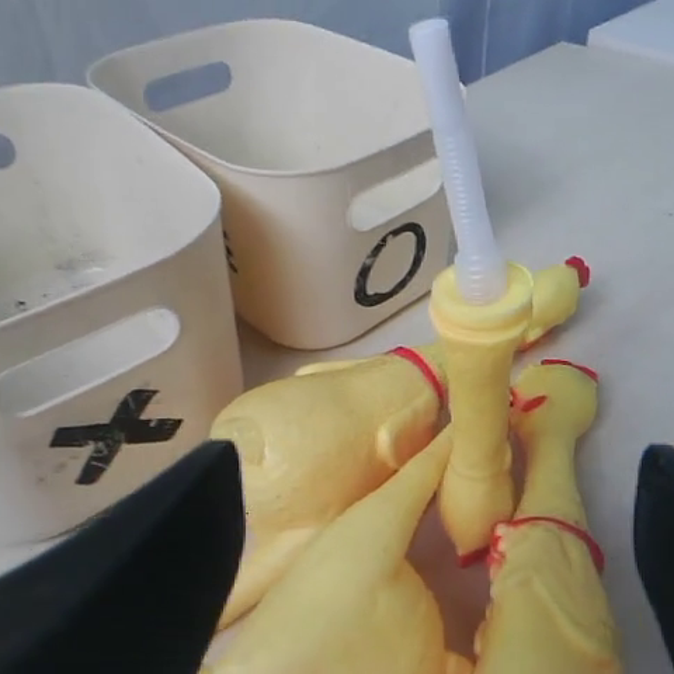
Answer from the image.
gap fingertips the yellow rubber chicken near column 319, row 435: 21 cm
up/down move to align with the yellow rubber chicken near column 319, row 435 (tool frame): down by 10 cm
